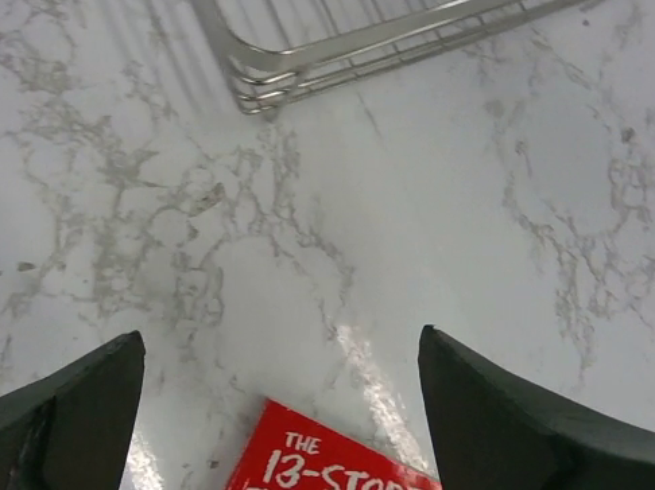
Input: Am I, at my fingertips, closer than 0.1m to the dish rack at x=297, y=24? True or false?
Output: False
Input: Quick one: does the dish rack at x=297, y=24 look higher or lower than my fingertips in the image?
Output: Higher
